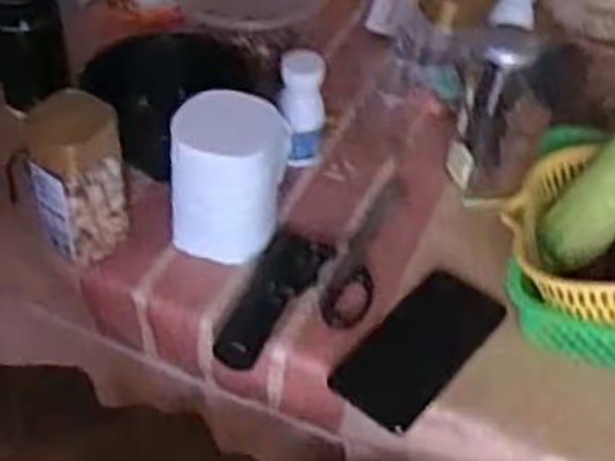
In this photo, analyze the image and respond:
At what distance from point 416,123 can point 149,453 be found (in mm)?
525

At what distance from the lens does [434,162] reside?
87.6 centimetres

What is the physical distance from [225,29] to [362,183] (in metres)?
0.21

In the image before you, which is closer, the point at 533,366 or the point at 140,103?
the point at 533,366

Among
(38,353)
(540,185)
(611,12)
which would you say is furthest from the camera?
(611,12)

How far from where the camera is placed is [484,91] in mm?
783

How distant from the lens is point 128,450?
107.6 centimetres

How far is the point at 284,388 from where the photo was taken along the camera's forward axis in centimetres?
72.5

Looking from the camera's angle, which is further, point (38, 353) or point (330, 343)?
point (38, 353)

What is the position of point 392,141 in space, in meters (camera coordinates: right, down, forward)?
(0.087, -0.091, 0.897)

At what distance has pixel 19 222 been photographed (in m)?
0.79

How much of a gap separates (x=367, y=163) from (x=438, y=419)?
29.5 centimetres

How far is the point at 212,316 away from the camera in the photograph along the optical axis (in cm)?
73.9

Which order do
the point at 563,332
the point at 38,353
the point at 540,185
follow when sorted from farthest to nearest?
the point at 38,353 → the point at 540,185 → the point at 563,332

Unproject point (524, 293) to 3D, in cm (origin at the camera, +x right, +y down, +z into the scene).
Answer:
(16.8, 4.9, 68.1)

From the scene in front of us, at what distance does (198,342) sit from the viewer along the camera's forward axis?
746 mm

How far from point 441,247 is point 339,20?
384 millimetres

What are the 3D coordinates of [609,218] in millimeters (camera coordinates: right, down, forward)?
(244, -10, 711)

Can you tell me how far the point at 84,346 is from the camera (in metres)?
0.82

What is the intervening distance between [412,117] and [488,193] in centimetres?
12.3

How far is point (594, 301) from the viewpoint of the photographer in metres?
0.65

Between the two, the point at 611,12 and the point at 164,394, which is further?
the point at 611,12

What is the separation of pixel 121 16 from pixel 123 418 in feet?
1.61
